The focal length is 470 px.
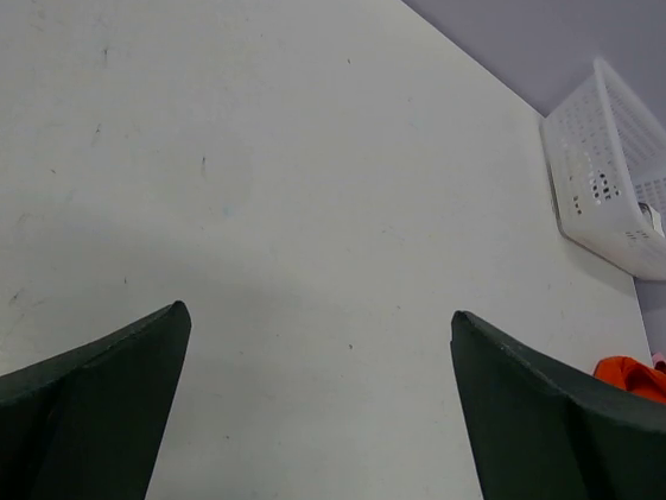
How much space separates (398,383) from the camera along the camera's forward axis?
0.35m

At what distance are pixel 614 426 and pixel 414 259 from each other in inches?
13.87

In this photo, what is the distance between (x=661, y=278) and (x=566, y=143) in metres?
0.30

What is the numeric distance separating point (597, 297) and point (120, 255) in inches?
24.42

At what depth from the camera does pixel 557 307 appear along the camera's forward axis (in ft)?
1.81

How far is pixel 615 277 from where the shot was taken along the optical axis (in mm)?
700

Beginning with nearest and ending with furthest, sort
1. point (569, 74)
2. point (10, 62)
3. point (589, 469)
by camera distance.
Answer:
1. point (589, 469)
2. point (10, 62)
3. point (569, 74)

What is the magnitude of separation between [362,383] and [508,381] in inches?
9.55

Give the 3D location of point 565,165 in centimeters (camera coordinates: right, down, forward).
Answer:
(31.7, -11.5, 62.9)

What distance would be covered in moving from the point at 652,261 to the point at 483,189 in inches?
12.92

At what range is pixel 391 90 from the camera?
18.61 inches

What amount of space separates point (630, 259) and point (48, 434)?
0.76m

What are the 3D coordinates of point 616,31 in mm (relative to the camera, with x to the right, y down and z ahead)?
(360, -277, 587)

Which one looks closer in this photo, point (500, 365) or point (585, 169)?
point (500, 365)

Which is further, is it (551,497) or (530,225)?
(530,225)

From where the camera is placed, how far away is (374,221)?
39.5 cm

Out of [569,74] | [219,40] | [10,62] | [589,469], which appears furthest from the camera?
[569,74]

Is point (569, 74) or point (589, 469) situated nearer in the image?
point (589, 469)

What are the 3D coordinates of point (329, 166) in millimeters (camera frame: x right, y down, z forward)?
(-3, -67, 381)

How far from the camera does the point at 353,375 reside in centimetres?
32.9

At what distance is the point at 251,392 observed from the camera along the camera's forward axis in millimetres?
276

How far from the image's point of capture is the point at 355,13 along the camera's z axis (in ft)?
1.56

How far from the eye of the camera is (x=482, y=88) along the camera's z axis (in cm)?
60.8
